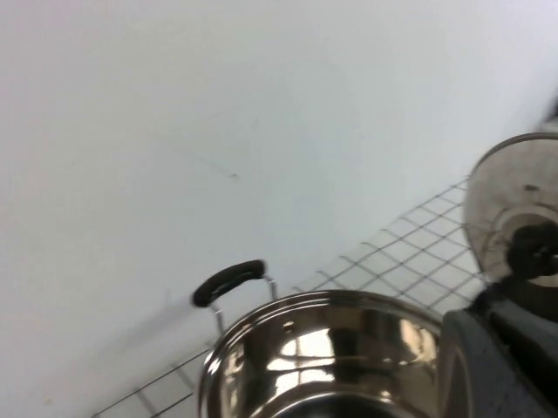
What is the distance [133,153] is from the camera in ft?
1.65

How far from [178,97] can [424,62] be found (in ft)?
1.25

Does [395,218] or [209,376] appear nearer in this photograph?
[209,376]

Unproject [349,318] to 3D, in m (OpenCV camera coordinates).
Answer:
(0.066, 0.092, 0.474)

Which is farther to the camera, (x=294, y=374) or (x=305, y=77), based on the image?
(x=305, y=77)

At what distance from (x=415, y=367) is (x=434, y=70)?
0.46 meters

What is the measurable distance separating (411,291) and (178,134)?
352 mm

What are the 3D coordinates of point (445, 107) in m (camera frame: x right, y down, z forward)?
(0.258, -0.166, 0.805)

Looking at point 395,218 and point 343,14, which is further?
point 395,218

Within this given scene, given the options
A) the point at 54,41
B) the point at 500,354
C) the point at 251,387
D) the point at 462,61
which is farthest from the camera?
the point at 462,61

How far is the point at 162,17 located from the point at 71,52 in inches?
3.55

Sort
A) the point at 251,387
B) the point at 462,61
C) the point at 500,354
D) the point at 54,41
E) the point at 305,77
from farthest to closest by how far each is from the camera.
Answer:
the point at 462,61 > the point at 305,77 > the point at 251,387 > the point at 54,41 > the point at 500,354

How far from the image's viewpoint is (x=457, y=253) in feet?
2.39

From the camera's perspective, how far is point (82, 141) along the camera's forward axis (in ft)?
1.53

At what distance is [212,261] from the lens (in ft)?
2.01

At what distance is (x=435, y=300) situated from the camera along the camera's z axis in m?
0.65

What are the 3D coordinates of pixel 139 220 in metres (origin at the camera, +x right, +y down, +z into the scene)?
(-0.137, 0.004, 0.530)

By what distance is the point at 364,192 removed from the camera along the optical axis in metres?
0.75

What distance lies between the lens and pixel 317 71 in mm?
606

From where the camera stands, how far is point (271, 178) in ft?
2.04

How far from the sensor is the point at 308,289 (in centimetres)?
68.9

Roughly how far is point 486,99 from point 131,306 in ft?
2.17

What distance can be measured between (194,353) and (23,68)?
1.180 feet
